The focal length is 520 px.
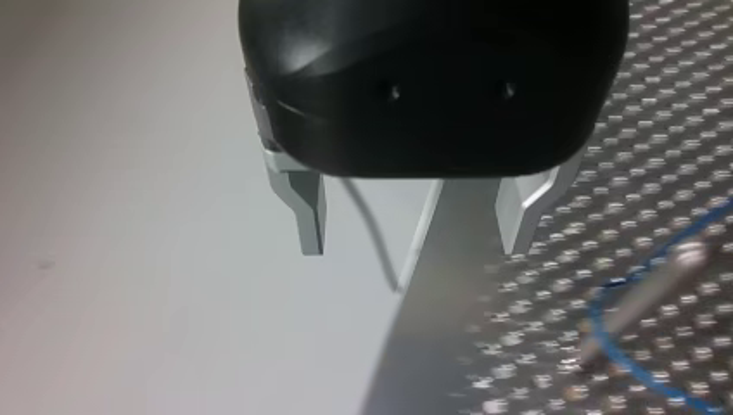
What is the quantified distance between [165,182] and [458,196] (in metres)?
0.22

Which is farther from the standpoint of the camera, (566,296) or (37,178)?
(37,178)

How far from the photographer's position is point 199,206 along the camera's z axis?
38.1 cm

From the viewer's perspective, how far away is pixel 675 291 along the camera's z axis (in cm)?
18.5

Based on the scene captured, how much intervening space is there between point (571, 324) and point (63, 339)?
324mm

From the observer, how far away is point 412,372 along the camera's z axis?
0.31 m

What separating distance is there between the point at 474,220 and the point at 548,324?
8.1 centimetres

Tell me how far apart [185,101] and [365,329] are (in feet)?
0.80

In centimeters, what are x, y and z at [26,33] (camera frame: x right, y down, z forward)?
(-32.3, -17.8, 49.0)

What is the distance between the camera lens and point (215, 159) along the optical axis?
399 mm

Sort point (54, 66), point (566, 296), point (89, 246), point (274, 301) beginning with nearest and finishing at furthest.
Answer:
point (566, 296), point (274, 301), point (89, 246), point (54, 66)

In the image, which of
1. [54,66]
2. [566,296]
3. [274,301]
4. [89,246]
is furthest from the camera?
[54,66]

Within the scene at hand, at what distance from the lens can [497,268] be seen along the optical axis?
333 millimetres

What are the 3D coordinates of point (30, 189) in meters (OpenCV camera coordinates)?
(-0.265, -0.027, 0.407)

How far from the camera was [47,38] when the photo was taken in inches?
19.04

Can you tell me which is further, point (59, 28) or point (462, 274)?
point (59, 28)

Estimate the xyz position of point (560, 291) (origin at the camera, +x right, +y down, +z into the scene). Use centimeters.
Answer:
(11.5, 4.1, 32.1)

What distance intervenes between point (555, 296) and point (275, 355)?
0.576ft

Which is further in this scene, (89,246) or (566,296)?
(89,246)

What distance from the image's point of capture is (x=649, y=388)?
29.2 cm

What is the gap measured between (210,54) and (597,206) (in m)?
0.33

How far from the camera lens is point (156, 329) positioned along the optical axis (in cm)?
34.3

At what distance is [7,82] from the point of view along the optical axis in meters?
0.47
